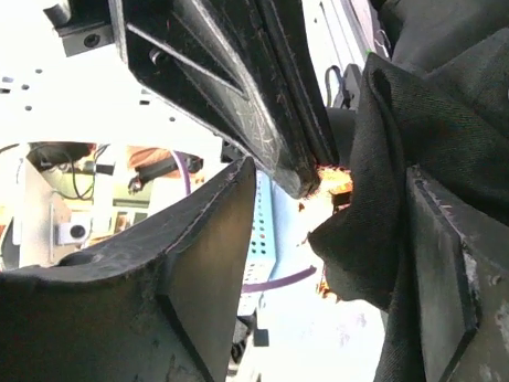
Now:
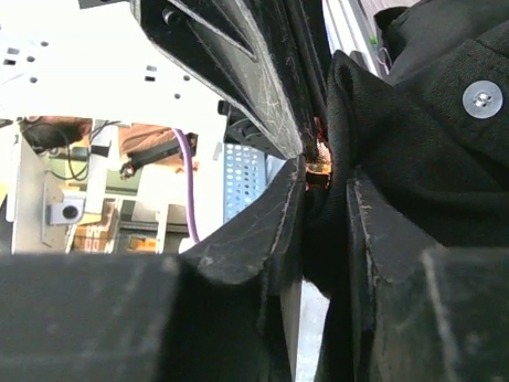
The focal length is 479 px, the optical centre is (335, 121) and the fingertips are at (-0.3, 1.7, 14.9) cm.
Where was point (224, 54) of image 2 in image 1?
[215, 92]
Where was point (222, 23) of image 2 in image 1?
[210, 63]
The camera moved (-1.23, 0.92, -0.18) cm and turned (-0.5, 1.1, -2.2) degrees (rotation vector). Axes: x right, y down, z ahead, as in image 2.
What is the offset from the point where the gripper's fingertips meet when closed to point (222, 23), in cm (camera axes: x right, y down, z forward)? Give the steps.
Same point in image 1: (210, 63)
Lens distortion: small
With the camera's turn undone = (210, 63) rotated by (0.5, -1.1, 2.2) degrees = (202, 53)
Disparity in y = 53 - 23 = 30 px
Pixels from centre = 53 - 121 = -68 px
Depth = (focal length * move down - pixels from centre * move ahead) / disparity = (479 * 0.92 - (-68) * (-0.18)) / 30 = (440.68 - 12.24) / 30 = 428.44 / 30 = 14.3 cm
Right of the camera = (x - centre x) * depth / focal length = (222 - 335) * 14.3 / 479 = -3.4 cm
Down from the camera = (y - centre y) * depth / focal length = (23 - 121) * 14.3 / 479 = -2.9 cm
From the fingertips = (right, down, depth) - fingertips = (-3.4, -2.9, 14.3) - (-0.3, 1.7, 14.9) = (-3.1, -4.6, -0.6) cm
If I closed now, would that point be between the fingertips? no
